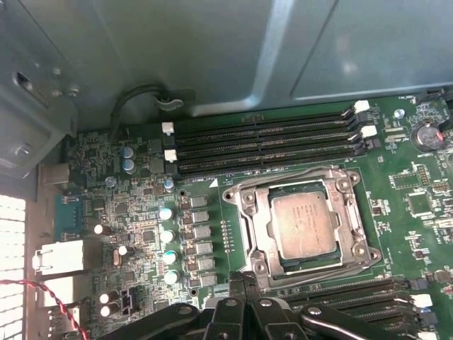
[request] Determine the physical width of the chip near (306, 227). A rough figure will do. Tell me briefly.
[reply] About 4 centimetres, judging by the image.
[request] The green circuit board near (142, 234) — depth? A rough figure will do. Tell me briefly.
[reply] Depth: 19 centimetres.
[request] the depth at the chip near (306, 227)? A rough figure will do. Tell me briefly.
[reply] Looks like 19 centimetres.
